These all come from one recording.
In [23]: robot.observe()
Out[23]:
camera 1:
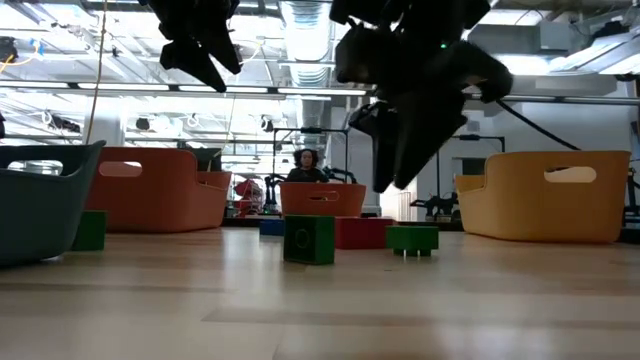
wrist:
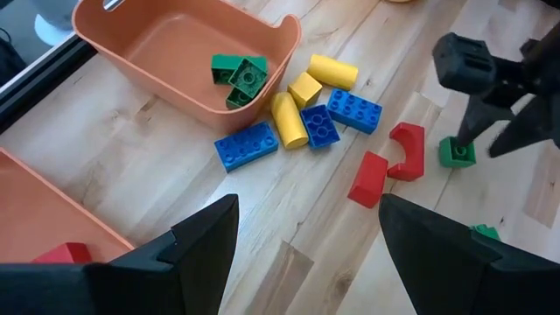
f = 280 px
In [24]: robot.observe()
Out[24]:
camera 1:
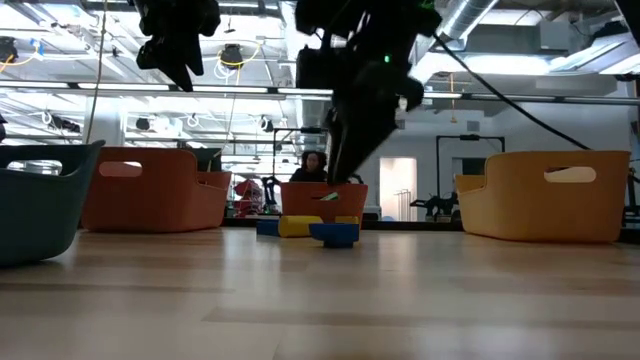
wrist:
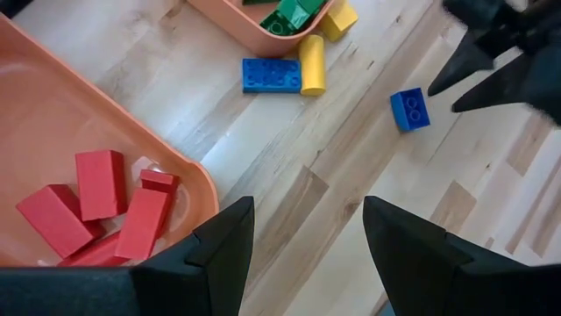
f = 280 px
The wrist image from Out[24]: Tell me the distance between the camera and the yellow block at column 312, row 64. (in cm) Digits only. 31.2
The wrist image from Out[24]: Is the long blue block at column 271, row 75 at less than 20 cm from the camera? Nope
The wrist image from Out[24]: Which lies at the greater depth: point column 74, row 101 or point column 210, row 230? point column 74, row 101
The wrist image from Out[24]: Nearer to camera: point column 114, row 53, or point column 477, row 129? point column 114, row 53
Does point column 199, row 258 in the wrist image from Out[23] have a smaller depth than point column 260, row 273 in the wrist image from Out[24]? Yep
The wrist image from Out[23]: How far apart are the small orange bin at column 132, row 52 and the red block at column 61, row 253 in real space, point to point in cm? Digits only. 23.9
